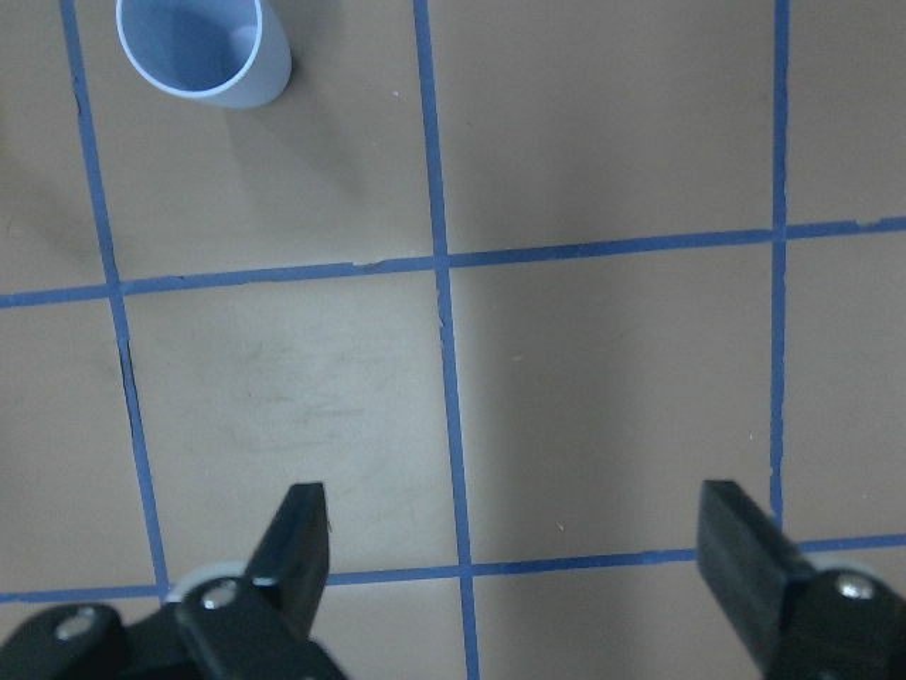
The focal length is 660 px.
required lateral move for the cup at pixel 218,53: left
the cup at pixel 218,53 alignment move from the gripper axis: left 18.6 centimeters, up 16.8 centimeters
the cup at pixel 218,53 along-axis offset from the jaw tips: 32.7 centimeters
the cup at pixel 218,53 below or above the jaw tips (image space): above
